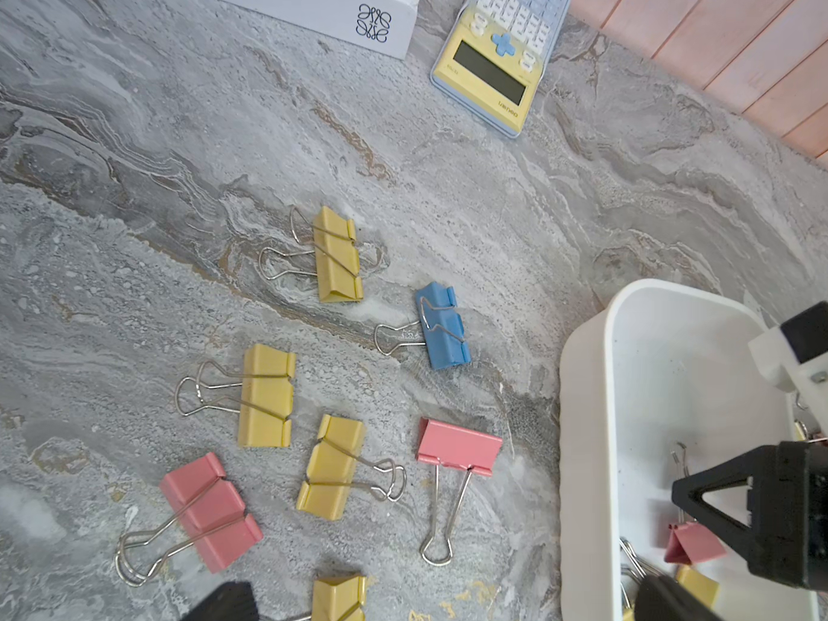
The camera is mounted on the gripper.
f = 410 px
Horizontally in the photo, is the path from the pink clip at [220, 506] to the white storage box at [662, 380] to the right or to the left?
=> right
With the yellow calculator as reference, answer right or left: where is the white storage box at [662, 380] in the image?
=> right
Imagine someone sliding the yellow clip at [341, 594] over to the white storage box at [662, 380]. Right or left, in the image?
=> right
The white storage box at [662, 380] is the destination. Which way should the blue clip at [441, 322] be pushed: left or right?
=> right
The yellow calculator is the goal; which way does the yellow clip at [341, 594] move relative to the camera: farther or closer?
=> farther
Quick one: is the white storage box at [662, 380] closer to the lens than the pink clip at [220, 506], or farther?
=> farther
